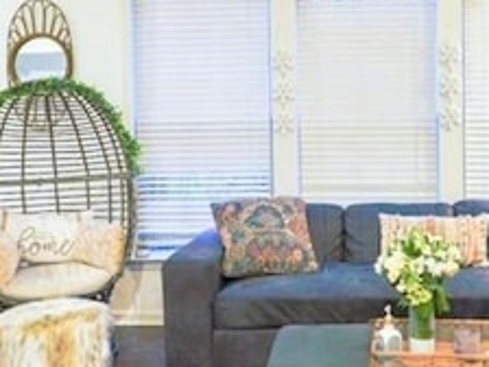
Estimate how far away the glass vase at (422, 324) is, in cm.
221.3
